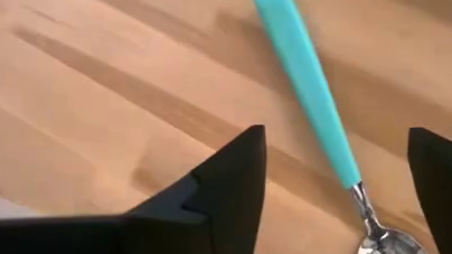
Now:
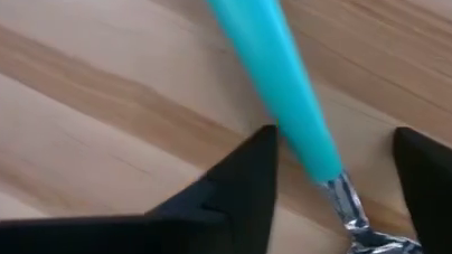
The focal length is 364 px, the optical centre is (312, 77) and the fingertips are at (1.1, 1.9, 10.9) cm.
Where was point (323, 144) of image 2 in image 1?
[348, 160]
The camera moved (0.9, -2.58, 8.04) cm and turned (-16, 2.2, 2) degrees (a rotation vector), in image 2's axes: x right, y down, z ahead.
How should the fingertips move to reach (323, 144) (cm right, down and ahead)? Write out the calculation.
In image 1: (348, 160)
Lens distortion: small
Corrected for the turn = (348, 160) rotated by (16, -2.2, -2) degrees = (334, 56)
Disparity in y = 56 − 144 = -88 px
Pixels from centre = 56 − 77 = -21 px
Depth = (focal length × move down − pixels from centre × move ahead) ÷ disparity = (364 × (-2.58) − (-21) × 8.04) ÷ (-88) = (-939.12 − (-168.84)) ÷ (-88) = -770.28 ÷ (-88) = 8.8 cm
Right of the camera = (x − centre x) × depth ÷ focal length = (323 − 312) × 8.8 ÷ 364 = 0.3 cm
Down from the camera = (y − centre y) × depth ÷ focal length = (144 − 77) × 8.8 ÷ 364 = 1.6 cm
From the fingertips = (right, down, depth) − fingertips = (0.3, 1.6, 8.8) − (1.1, 1.9, 10.9) = (-0.8, -0.3, -2.1) cm
Between the fingers? yes
